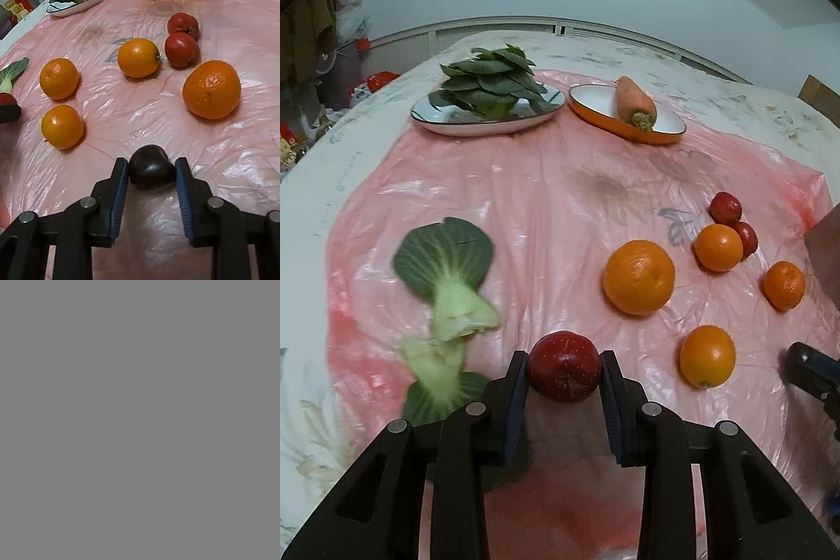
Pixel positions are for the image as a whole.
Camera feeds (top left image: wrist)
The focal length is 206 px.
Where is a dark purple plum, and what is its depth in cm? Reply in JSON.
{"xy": [152, 168], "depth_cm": 10.8}
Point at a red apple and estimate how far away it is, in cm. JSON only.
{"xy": [4, 98], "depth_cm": 18.3}
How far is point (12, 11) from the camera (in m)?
1.293
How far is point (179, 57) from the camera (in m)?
0.182
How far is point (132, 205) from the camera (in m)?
0.121
